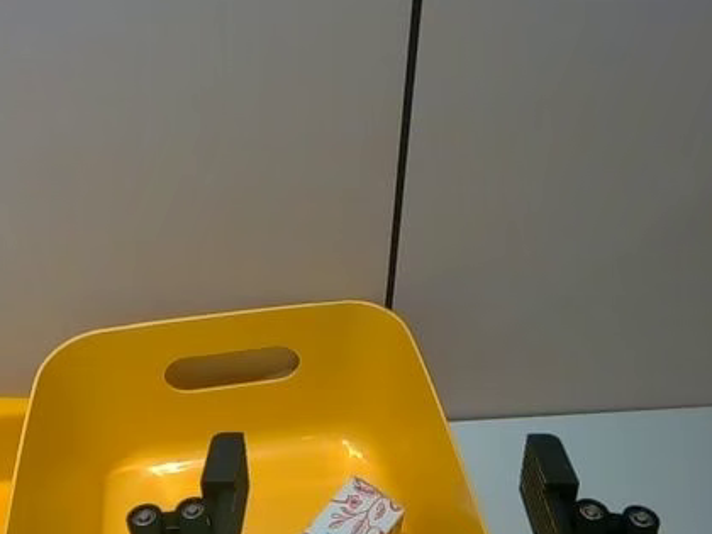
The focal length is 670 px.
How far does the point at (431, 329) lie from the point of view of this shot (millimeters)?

409 millimeters

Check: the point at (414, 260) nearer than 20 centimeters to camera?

nope

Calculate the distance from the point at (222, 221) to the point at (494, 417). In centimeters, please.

25.4 centimeters

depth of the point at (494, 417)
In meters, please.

0.478 meters

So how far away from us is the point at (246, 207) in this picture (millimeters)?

337 millimeters

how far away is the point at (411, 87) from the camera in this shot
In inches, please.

11.9 inches

